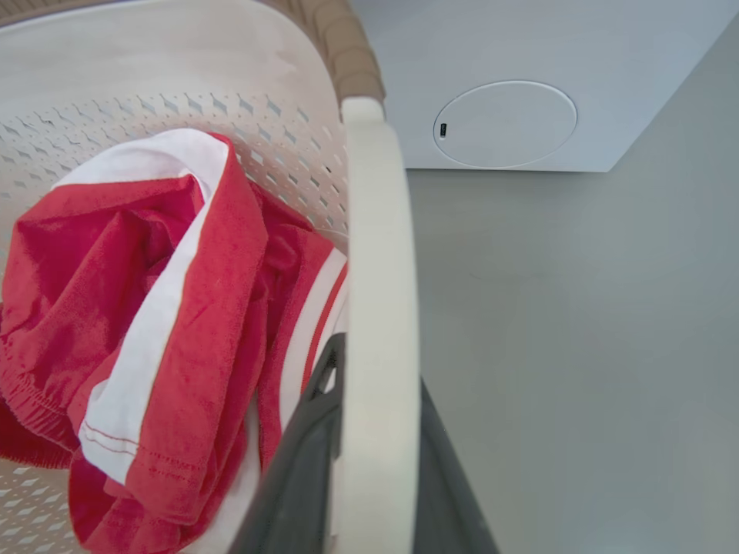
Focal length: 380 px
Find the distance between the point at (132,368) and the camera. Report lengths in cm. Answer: 13.3
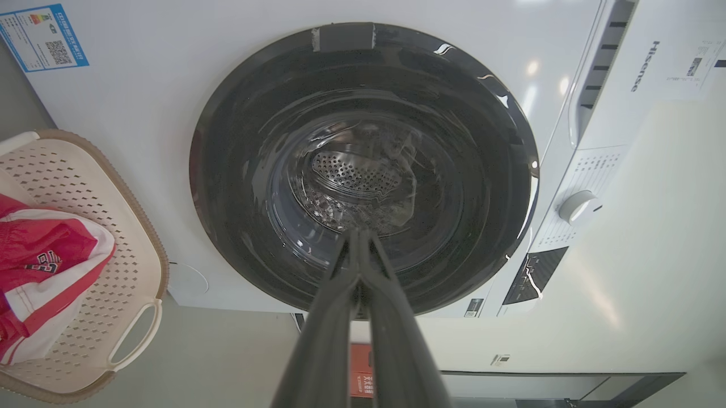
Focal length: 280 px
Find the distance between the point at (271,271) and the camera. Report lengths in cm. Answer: 51.4
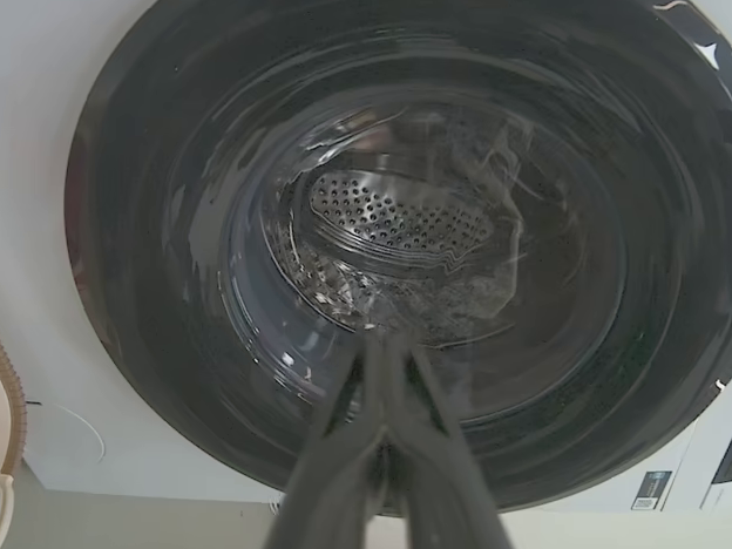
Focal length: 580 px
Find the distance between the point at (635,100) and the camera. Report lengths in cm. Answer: 33.3
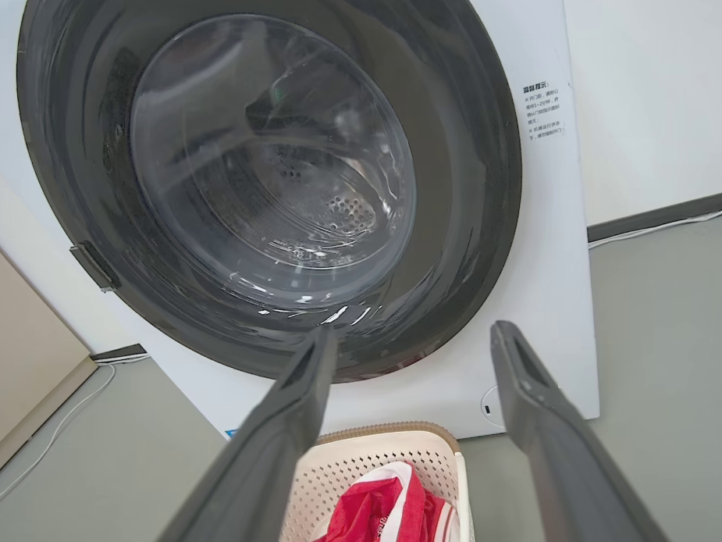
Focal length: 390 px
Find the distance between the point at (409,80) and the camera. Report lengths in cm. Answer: 32.2
